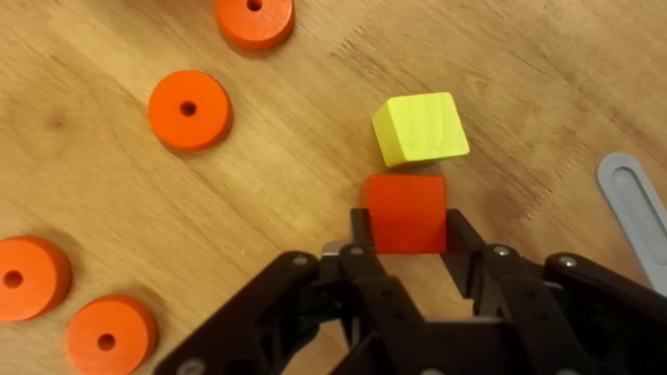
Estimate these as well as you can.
> Width across the orange block at [402, 198], please.
~3.3 centimetres
> What's the depth to the orange block at [402, 198]?
~16.4 centimetres
> Give me the direct distance from the orange block at [402, 198] to the yellow block at [420, 134].
~2.8 centimetres
